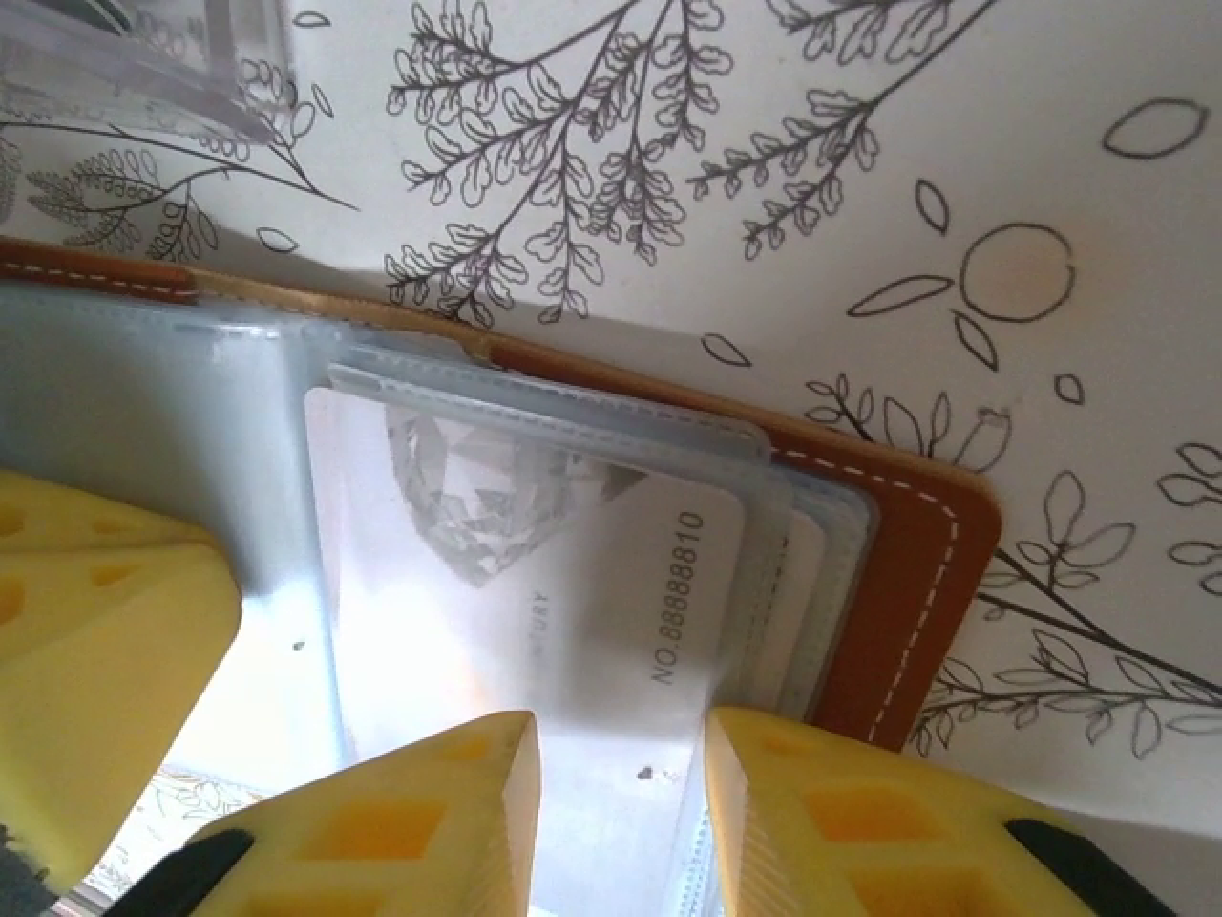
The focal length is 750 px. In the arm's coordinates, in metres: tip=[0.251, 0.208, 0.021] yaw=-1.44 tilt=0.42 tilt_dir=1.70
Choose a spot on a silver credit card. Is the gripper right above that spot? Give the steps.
Silver credit card: pixel (556, 574)
Spot straight below the gripper: (633, 728)
Offset right in the picture ≈ -0.008 m
Offset up in the picture ≈ 0.022 m
Picture right, in the arm's axes = (cos(yaw), sin(yaw)) = (cos(-1.44), sin(-1.44)) = (0.130, -0.991)
Picture up, in the arm's axes = (-sin(yaw), cos(yaw)) = (0.991, 0.130)
Move = offset right × picture right + offset up × picture up = -0.008 × (0.130, -0.991) + 0.022 × (0.991, 0.130) = (0.021, 0.011) m
Goal = tip + move = (0.251, 0.208) + (0.021, 0.011) = (0.272, 0.219) m
Length of the move = √(0.021² + 0.011²) = 0.024 m
Lined up (within 0.02 m)? 0.024 ≥ 0.02, so no
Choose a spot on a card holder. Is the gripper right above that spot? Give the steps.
Card holder: pixel (917, 556)
Spot straight below the gripper: (633, 728)
Offset right in the picture ≈ 0.030 m
Offset up in the picture ≈ 0.029 m
Picture right, in the arm's axes = (cos(yaw), sin(yaw)) = (cos(-1.44), sin(-1.44)) = (0.130, -0.991)
Picture up, in the arm's axes = (-sin(yaw), cos(yaw)) = (0.991, 0.130)
Move = offset right × picture right + offset up × picture up = 0.030 × (0.130, -0.991) + 0.029 × (0.991, 0.130) = (0.033, -0.026) m
Goal = tip + move = (0.251, 0.208) + (0.033, -0.026) = (0.284, 0.182) m
Length of the move = √(0.033² + (-0.026)²) = 0.042 m
Lined up (within 0.02 m)? 0.042 ≥ 0.02, so no
